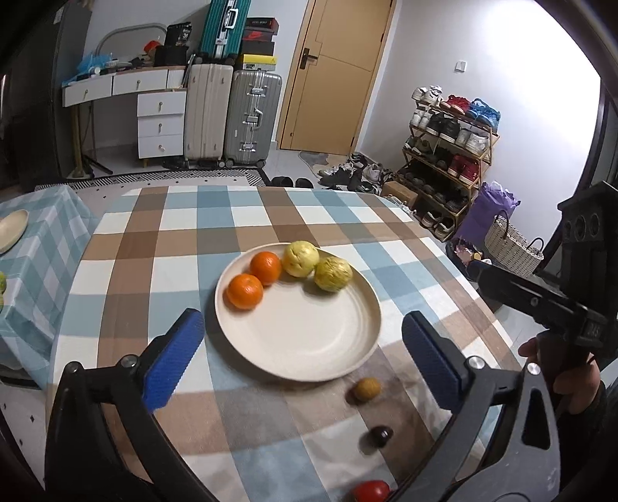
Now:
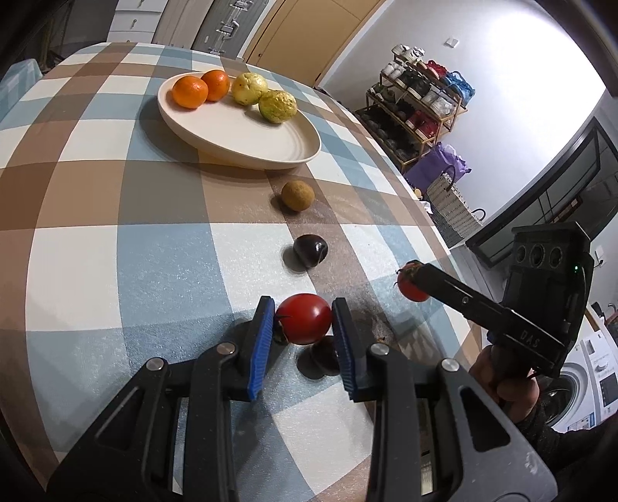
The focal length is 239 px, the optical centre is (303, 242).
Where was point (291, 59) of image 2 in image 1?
[322, 130]
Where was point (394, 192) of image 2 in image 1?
[456, 307]
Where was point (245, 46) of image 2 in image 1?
[275, 131]
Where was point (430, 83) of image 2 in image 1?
[458, 122]
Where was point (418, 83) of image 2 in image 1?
[447, 126]
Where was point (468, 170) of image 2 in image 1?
[518, 203]
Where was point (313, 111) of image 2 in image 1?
[364, 235]
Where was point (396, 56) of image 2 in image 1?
[418, 102]
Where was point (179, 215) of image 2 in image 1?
[275, 436]
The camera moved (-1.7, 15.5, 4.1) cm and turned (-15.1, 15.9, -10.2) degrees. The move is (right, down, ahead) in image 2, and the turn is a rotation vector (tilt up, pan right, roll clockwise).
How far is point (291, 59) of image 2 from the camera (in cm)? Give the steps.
Same point in image 1: (322, 130)
Lens distortion: too large to triangulate
Depth by eye ~ 230.2 cm
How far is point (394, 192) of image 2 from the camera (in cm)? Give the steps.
Same point in image 1: (456, 307)
Lens distortion: too large to triangulate
Depth by eye ~ 44.4 cm
